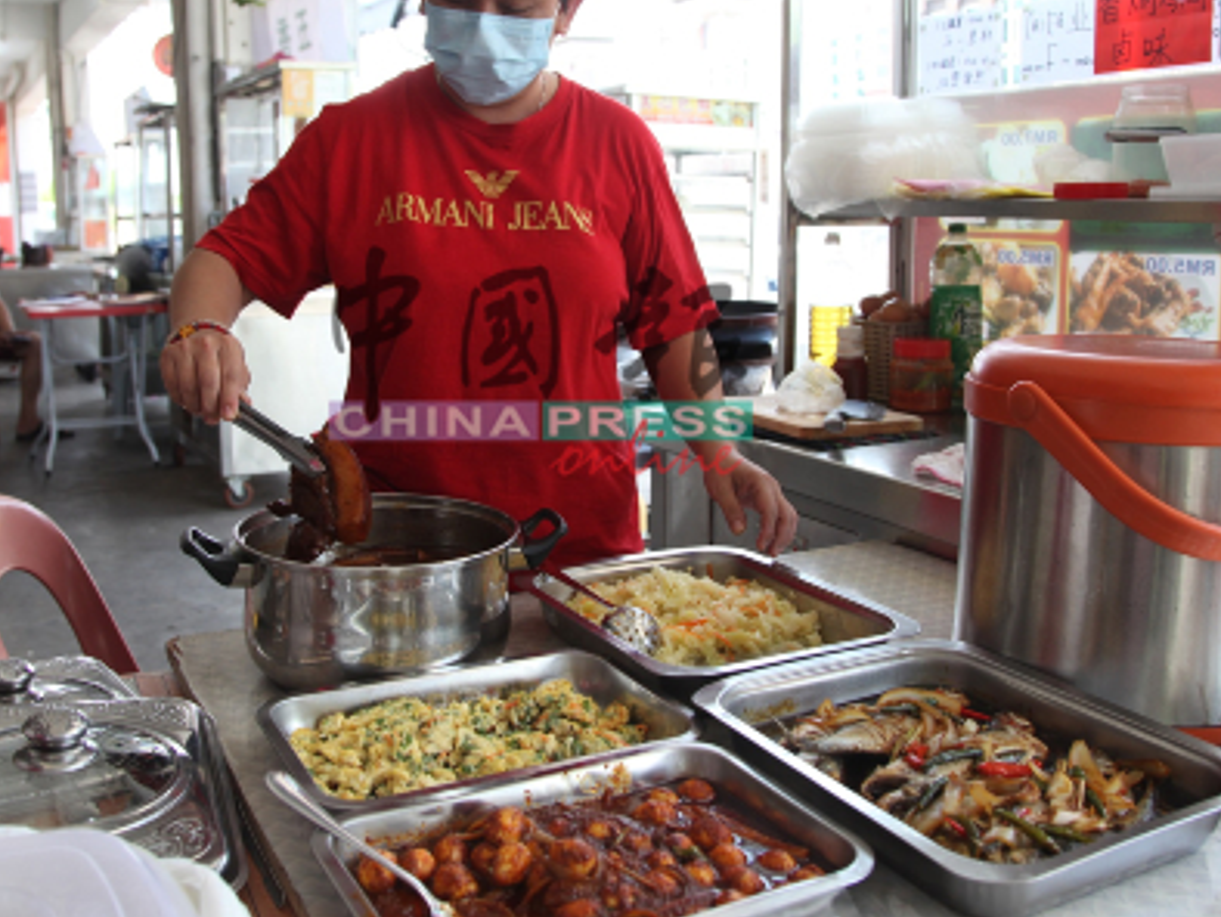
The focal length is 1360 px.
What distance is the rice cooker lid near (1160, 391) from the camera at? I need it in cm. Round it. 96 cm.
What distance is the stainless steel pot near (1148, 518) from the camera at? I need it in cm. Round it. 95 cm.
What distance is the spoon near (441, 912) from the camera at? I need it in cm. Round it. 76 cm.
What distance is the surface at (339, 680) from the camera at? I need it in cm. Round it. 103 cm.
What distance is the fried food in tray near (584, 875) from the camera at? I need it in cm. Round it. 78 cm.
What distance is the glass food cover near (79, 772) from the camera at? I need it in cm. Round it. 84 cm.
